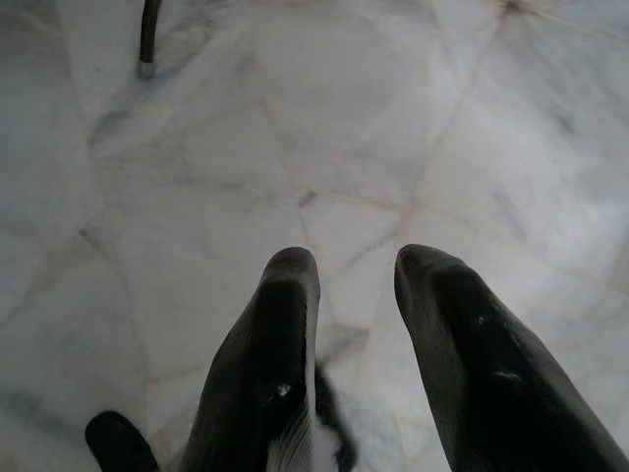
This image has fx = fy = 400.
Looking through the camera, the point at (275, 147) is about 68.7 centimeters away.
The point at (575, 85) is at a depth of 67.5 centimeters.
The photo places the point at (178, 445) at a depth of 63.7 centimeters.
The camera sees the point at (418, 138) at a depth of 67.5 centimeters.
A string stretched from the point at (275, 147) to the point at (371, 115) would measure 17.4 centimeters.
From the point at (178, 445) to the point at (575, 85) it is 89.9 centimeters.
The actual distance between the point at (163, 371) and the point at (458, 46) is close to 75.2 centimeters.
